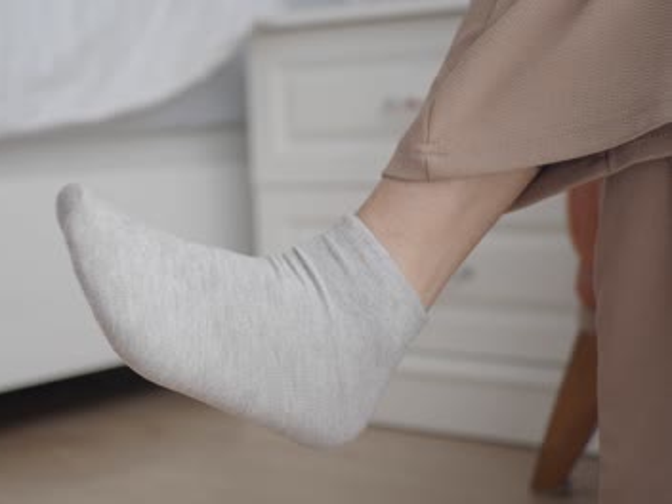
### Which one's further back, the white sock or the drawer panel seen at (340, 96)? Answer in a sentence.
The drawer panel is the more distant one.

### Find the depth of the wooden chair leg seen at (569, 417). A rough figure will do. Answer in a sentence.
The wooden chair leg seen at (569, 417) sits about 1.8 m away.

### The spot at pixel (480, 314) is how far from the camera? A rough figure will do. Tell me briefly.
Approximately 2.0 m.

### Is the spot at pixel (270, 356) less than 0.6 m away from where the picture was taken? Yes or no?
no

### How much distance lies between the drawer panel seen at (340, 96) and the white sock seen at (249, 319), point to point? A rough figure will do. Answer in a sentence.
I'd say 0.8 m.

